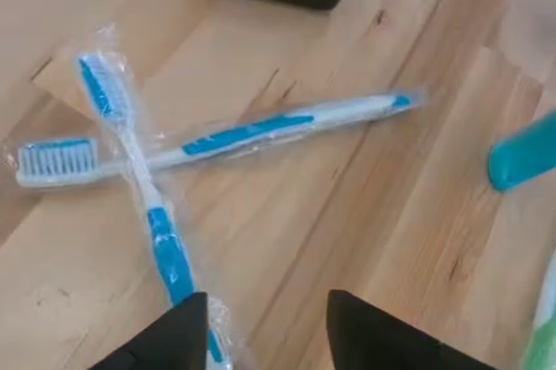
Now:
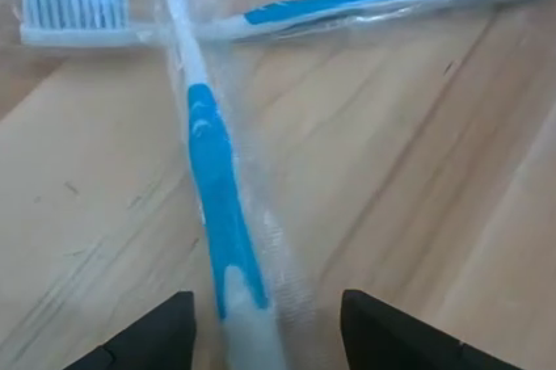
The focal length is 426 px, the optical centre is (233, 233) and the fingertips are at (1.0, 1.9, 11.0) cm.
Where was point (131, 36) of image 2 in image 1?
[100, 173]
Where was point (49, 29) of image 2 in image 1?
[39, 174]
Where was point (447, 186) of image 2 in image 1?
[337, 264]
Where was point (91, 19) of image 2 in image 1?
[70, 165]
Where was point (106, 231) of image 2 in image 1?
[92, 321]
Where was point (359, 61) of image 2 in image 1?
[269, 174]
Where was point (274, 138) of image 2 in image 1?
[210, 239]
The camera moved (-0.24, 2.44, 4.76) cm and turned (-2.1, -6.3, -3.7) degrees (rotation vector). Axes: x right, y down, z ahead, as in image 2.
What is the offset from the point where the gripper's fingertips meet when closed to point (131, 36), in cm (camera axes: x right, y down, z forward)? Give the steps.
Match in image 1: (100, 173)
Lens distortion: small
With the camera's turn undone = (100, 173) rotated by (2.1, 6.3, 3.7) degrees = (154, 152)
Disparity in y = 152 - 36 = 116 px
Pixels from centre = 152 - 233 = -81 px
Depth = (focal length × move down - pixels from centre × move ahead) / disparity = (426 × 2.44 - (-81) × 4.76) / 116 = (1039.44 - (-385.56)) / 116 = 1425 / 116 = 12.3 cm
Right of the camera = (x - centre x) × depth / focal length = (131 - 233) × 12.3 / 426 = -2.9 cm
Down from the camera = (y - centre y) × depth / focal length = (36 - 233) × 12.3 / 426 = -5.7 cm
Offset = (right, down, depth) - fingertips = (-2.9, -5.7, 12.3) - (1.0, 1.9, 11.0) = (-3.9, -7.6, 1.3) cm
Is that point where the fingertips would close? no
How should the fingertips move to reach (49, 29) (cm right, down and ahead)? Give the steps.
Match in image 1: (39, 174)
Lens distortion: small
With the camera's turn undone = (39, 174) rotated by (2.1, 6.3, 3.7) degrees = (97, 150)
Disparity in y = 150 - 29 = 121 px
Pixels from centre = 150 - 233 = -83 px
Depth = (focal length × move down - pixels from centre × move ahead) / disparity = (426 × 2.44 - (-83) × 4.76) / 121 = (1039.44 - (-395.08)) / 121 = 1434.52 / 121 = 11.9 cm
Right of the camera = (x - centre x) × depth / focal length = (49 - 233) × 11.9 / 426 = -5.1 cm
Down from the camera = (y - centre y) × depth / focal length = (29 - 233) × 11.9 / 426 = -5.7 cm
Offset = (right, down, depth) - fingertips = (-5.1, -5.7, 11.9) - (1.0, 1.9, 11.0) = (-6.1, -7.6, 0.9) cm
Is that point where the fingertips would close? no
